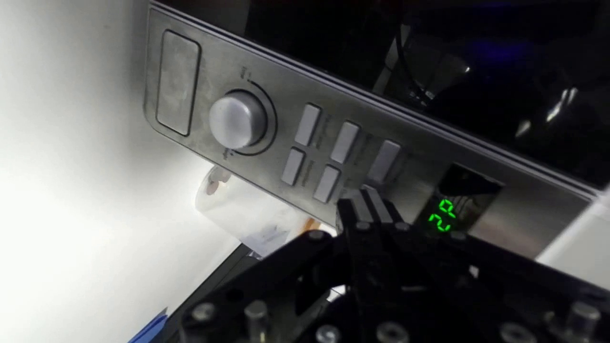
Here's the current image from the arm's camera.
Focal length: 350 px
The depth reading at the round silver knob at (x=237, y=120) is 19.8 cm.
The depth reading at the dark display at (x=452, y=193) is 17.2 cm.
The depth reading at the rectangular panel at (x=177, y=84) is 22.3 cm.
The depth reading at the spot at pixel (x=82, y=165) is 24.1 cm.
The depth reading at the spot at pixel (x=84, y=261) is 28.9 cm.
